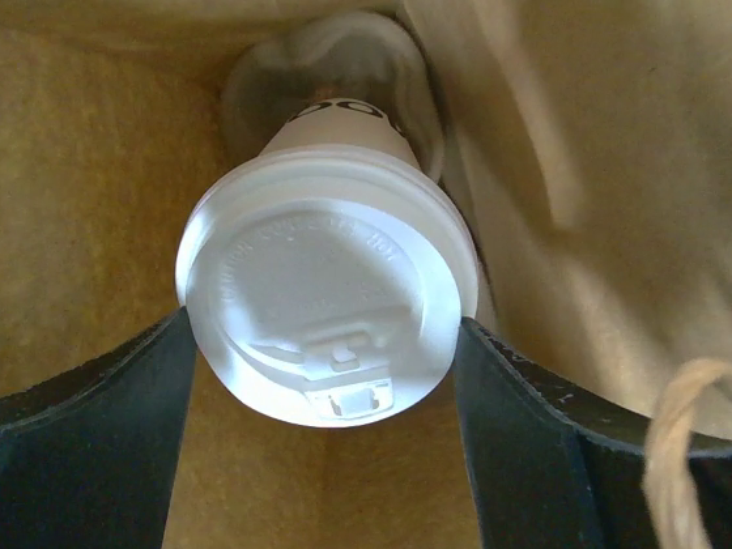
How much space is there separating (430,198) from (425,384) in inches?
2.19

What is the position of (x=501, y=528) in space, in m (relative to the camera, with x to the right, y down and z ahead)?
(0.027, 0.052, 0.105)

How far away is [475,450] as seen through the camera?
126 millimetres

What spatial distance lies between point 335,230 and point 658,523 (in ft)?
0.293

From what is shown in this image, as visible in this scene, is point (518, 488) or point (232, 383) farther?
point (232, 383)

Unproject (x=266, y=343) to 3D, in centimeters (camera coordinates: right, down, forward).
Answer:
(-2.8, 1.9, 14.2)

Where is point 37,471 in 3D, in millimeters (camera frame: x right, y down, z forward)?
(-45, 27, 68)

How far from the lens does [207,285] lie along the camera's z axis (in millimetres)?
134

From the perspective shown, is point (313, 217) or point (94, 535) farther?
point (313, 217)

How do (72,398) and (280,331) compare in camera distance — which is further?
(280,331)

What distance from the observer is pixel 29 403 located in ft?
0.262

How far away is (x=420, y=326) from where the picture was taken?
14.1 centimetres

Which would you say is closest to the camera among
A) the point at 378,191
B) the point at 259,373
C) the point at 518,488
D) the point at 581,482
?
the point at 581,482

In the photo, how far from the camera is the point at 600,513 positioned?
0.212 feet

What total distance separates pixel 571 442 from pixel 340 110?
14.3cm

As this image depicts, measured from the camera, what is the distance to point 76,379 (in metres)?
0.091

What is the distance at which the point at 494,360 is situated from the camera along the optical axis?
0.360 feet

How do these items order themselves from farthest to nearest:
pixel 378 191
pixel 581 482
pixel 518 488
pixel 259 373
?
pixel 259 373 → pixel 378 191 → pixel 518 488 → pixel 581 482

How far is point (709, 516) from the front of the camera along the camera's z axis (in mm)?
51

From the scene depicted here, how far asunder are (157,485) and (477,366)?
0.078m

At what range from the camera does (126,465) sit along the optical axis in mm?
96

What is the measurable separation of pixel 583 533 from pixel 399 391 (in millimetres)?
84

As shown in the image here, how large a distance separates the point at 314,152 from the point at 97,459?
0.079 metres
